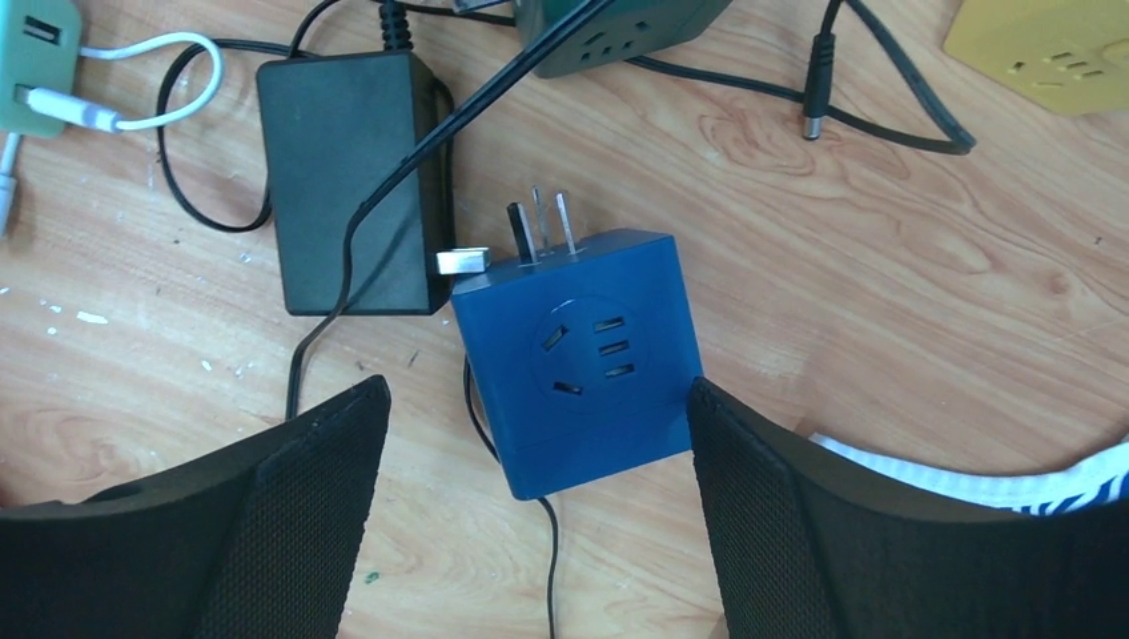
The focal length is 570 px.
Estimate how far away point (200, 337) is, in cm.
19.3
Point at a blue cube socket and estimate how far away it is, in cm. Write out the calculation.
Pixel: (574, 320)
Opposite edges: (479, 391), (693, 329)
Size in pixels = sqrt((693 - 479)^2 + (391 - 329)^2) = 223 px
Physical size: about 5.8 cm
Depth = focal length * physical size / size in pixels = 570 * 5.8 / 223 = 14.8 cm
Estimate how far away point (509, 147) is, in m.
0.192
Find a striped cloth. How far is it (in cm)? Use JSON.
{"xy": [1092, 485], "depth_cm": 23.7}
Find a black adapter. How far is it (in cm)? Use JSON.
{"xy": [350, 107], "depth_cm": 15.5}
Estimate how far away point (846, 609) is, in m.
0.066
